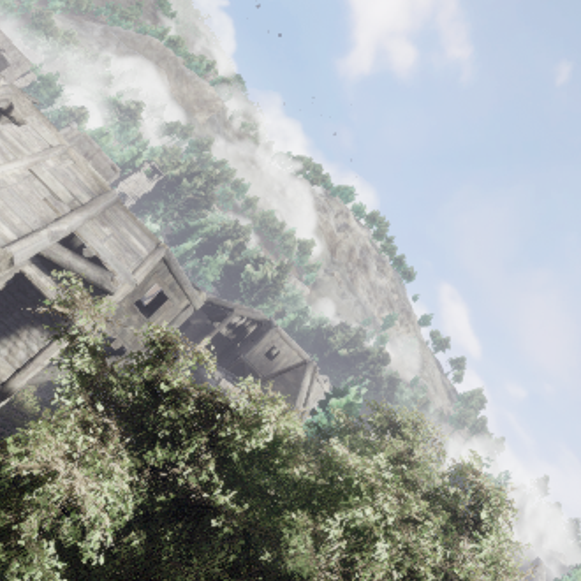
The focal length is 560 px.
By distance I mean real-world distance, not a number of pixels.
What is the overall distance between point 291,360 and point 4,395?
2423cm

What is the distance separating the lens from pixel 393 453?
37.4ft

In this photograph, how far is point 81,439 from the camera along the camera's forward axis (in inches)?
358

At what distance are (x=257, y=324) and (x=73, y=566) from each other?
113ft

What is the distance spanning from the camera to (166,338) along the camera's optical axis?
10602 mm

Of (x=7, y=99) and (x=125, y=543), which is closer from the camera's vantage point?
(x=125, y=543)

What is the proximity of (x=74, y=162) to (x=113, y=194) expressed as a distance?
1608 millimetres

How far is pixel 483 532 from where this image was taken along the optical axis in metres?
11.3

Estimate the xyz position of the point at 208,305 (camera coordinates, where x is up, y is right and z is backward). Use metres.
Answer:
(-0.77, -6.25, -48.26)

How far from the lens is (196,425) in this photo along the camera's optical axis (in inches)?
414

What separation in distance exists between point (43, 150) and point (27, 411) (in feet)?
46.5

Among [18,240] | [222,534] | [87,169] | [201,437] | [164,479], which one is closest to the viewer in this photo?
[222,534]

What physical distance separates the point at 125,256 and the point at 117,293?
1.26 m

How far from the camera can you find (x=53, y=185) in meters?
18.0

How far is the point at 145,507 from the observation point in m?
10.5

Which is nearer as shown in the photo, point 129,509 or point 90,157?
point 129,509

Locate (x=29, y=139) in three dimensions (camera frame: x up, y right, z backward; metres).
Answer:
(4.80, -7.87, -18.36)

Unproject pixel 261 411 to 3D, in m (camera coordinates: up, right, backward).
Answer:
(-1.93, -0.40, -10.14)

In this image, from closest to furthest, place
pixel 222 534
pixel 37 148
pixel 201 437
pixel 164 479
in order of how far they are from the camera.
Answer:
pixel 222 534 → pixel 201 437 → pixel 164 479 → pixel 37 148

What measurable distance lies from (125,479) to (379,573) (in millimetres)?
4088

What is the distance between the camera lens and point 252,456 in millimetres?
11025

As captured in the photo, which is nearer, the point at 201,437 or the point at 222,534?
the point at 222,534

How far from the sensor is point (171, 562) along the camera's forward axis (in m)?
9.31
